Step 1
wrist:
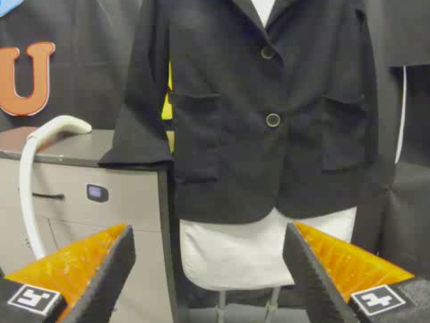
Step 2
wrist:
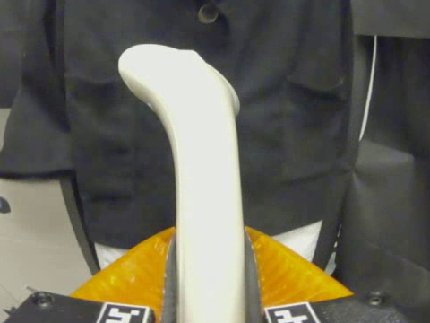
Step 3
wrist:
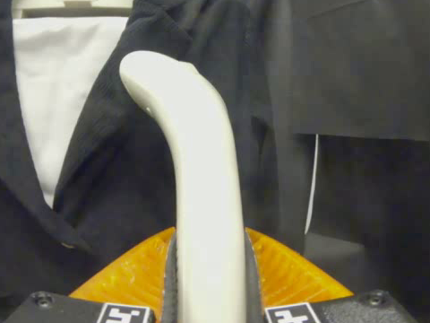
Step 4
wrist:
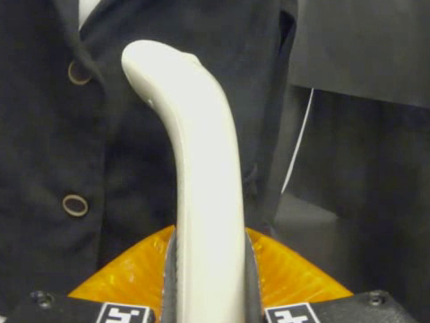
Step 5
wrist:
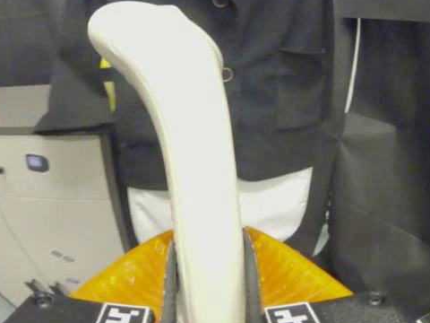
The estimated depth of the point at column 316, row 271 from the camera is 3.8 inches.
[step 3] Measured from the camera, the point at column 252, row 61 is 10.2 inches away.
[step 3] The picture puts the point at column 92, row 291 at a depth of 3.3 inches.
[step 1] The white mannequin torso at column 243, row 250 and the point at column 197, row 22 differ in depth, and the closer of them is the point at column 197, row 22.
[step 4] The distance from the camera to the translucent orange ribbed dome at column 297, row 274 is 3.9 inches.
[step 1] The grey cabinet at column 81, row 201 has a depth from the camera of 21.8 inches.
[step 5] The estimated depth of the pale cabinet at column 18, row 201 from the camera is 16.6 inches.
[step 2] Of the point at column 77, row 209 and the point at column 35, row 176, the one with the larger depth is the point at column 77, row 209.
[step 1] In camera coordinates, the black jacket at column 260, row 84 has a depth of 19.0 inches.
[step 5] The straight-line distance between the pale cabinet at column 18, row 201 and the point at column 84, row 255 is 7.0 inches.
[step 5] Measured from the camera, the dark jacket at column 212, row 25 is 13.5 inches away.
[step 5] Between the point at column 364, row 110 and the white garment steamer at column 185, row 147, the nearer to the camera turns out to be the white garment steamer at column 185, row 147.
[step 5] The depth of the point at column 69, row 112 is 13.7 inches.
